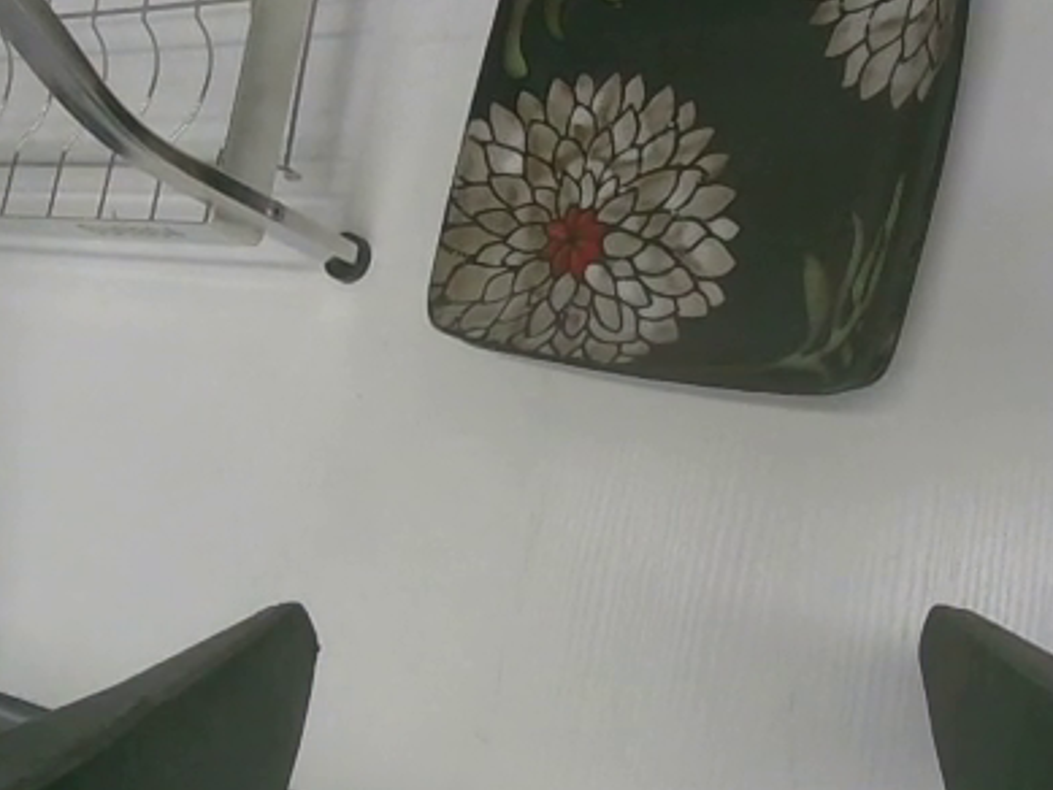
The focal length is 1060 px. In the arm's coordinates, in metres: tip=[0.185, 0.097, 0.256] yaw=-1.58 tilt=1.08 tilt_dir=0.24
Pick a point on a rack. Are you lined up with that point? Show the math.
Rack: at (58, 31)
Spot straight below the gripper: (910, 646)
Gap right in the picture ≈ -0.244 m
Gap up in the picture ≈ 0.206 m
Picture right, in the arm's axes = (cos(yaw), sin(yaw)) = (cos(-1.58), sin(-1.58)) = (-0.009, -1.000)
Picture up, in the arm's axes = (-sin(yaw), cos(yaw)) = (1.000, -0.009)
Move = gap right * picture right + gap up * picture up = -0.244 * (-0.009, -1.000) + 0.206 * (1.000, -0.009) = (0.208, 0.242) m
New position = tip + move = (0.185, 0.097) + (0.208, 0.242) = (0.393, 0.339) m
Distance to move = sqrt(0.208^2 + 0.242^2) = 0.319 m
Lined up (within 0.02 m)? 0.319 >= 0.02, so no
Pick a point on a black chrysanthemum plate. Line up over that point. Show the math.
Black chrysanthemum plate: at (697, 179)
Spot straight below the gripper: (910, 646)
Gap right in the picture ≈ -0.071 m
Gap up in the picture ≈ 0.181 m
Picture right, in the arm's axes = (cos(yaw), sin(yaw)) = (cos(-1.58), sin(-1.58)) = (-0.009, -1.000)
Picture up, in the arm's axes = (-sin(yaw), cos(yaw)) = (1.000, -0.009)
Move = gap right * picture right + gap up * picture up = -0.071 * (-0.009, -1.000) + 0.181 * (1.000, -0.009) = (0.182, 0.069) m
New position = tip + move = (0.185, 0.097) + (0.182, 0.069) = (0.367, 0.166) m
Distance to move = sqrt(0.182^2 + 0.069^2) = 0.195 m
Lined up before the move (within 0.02 m)? 0.195 >= 0.02, so no
